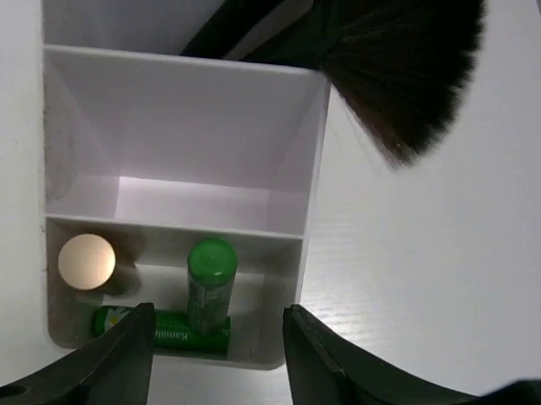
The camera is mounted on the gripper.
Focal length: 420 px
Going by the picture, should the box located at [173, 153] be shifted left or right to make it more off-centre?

left

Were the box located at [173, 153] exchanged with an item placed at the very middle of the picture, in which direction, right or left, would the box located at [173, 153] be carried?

right

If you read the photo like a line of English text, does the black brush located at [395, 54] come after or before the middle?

after

